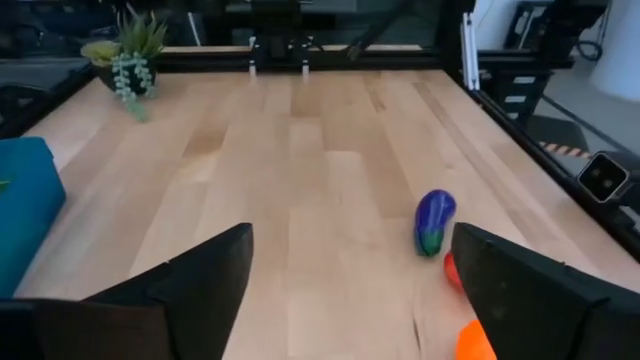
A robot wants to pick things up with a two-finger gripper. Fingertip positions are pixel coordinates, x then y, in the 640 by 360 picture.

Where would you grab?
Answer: [[402, 217], [455, 238]]

